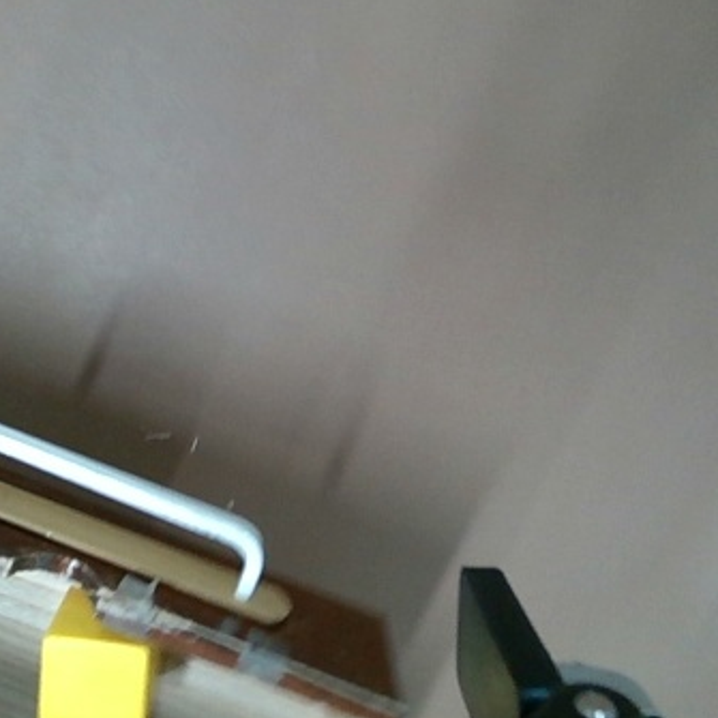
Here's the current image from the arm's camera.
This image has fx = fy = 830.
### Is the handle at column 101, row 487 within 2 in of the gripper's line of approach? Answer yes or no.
no

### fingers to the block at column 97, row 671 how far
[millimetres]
My estimate: 261 mm.

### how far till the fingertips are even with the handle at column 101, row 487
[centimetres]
Close to 21.7 cm.

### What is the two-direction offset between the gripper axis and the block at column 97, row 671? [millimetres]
You'd move 71 mm to the left and 144 mm down.

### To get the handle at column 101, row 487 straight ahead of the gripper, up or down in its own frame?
The gripper should go down.

